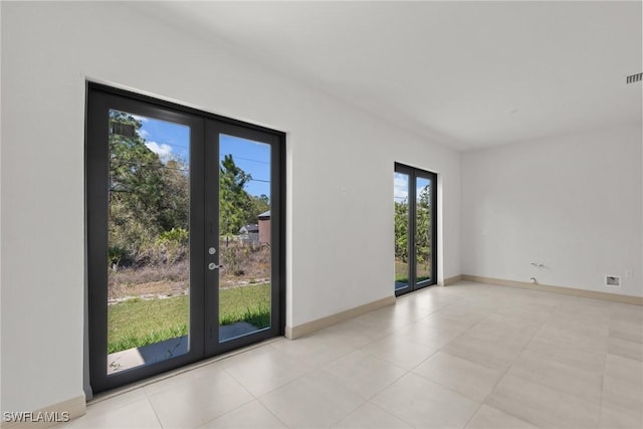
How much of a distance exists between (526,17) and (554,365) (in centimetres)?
301

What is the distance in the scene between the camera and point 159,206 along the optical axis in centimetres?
249

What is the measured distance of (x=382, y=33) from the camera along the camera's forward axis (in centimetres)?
248

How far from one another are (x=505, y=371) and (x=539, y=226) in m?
4.11

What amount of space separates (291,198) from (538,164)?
16.8 feet

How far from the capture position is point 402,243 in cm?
527

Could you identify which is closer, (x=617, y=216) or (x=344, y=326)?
(x=344, y=326)

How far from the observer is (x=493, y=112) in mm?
4211

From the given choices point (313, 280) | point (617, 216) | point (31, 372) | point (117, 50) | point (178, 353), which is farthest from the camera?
point (617, 216)

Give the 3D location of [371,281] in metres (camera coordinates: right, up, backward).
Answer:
(0.74, -1.00, -4.24)

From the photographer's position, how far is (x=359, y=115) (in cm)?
411

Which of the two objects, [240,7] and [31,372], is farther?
[240,7]

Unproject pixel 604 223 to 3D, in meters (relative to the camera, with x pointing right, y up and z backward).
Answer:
(4.86, -0.16, -4.88)

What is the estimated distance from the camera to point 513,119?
4480mm

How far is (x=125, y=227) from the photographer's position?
7.64 ft

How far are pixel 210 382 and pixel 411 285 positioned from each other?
4.02 meters

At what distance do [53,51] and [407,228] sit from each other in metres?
5.05

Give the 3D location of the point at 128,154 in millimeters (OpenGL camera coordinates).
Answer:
(-1600, 499, -2352)

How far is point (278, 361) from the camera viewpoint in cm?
271

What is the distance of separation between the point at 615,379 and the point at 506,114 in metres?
3.48

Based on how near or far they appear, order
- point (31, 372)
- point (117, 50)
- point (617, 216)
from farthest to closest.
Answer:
point (617, 216) → point (117, 50) → point (31, 372)

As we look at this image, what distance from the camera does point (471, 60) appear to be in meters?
2.88

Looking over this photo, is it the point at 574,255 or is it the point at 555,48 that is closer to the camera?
the point at 555,48
